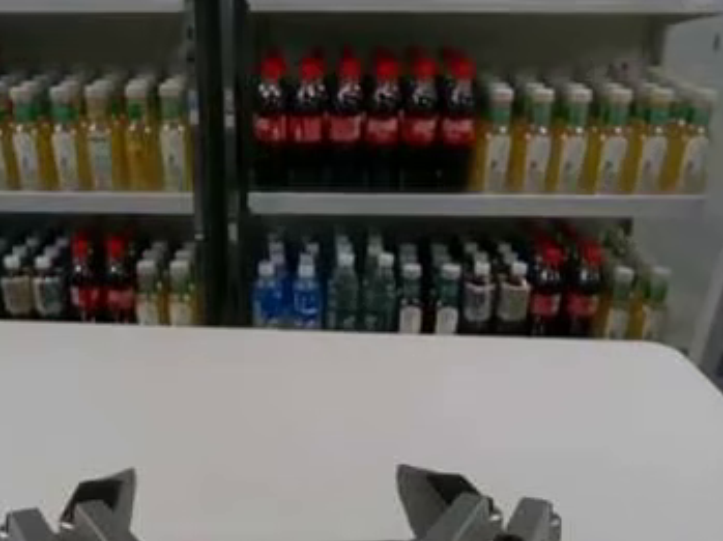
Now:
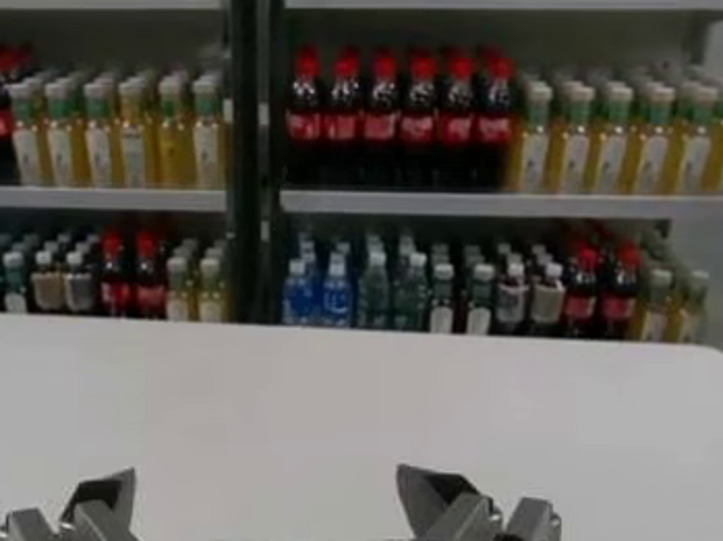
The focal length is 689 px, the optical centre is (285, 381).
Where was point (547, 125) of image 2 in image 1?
[510, 126]
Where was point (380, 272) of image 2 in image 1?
[349, 273]
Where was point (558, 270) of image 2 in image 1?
[523, 268]
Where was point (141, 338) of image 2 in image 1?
[103, 343]
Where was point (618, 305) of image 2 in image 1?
[582, 302]
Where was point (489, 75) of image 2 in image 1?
[453, 77]
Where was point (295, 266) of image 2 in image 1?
[264, 267]
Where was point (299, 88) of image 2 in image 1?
[265, 90]
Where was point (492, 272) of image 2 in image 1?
[458, 271]
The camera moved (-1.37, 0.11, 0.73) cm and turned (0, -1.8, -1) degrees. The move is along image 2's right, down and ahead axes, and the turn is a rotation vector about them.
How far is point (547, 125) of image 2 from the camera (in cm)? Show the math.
Same point in image 1: (510, 126)
Lens distortion: small
Without the rotation = (510, 126) rotated by (0, 1.8, 1) degrees = (539, 127)
Shift in x = 539 - 547 = -8 px, too small to triangulate
Depth by eye ≈ 126.8 cm
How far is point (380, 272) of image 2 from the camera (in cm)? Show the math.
Same point in image 1: (349, 273)
Lens distortion: small
Without the rotation = (349, 273) rotated by (0, 1.8, 1) degrees = (373, 274)
Shift in x = 373 - 380 = -7 px, too small to triangulate
Depth by eye ≈ 139.0 cm
